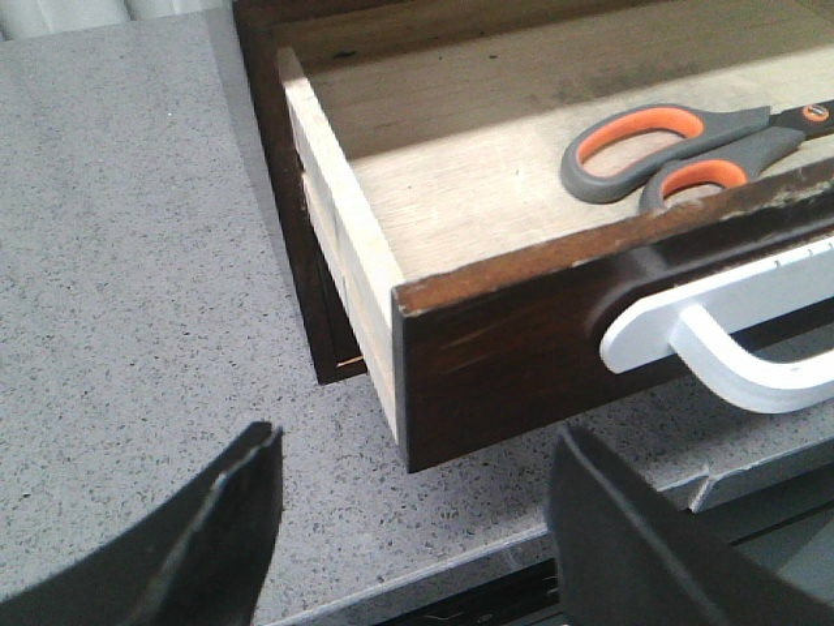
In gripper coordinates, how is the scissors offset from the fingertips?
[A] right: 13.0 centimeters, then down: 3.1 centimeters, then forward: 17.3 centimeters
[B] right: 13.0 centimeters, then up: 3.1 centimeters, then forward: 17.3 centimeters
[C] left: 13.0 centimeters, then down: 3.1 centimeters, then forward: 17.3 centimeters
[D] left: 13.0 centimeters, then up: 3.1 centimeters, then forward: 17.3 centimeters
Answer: B
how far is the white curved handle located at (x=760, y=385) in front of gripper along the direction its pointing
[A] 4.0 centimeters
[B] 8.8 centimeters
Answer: A
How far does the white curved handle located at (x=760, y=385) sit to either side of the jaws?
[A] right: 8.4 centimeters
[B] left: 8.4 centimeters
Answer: A
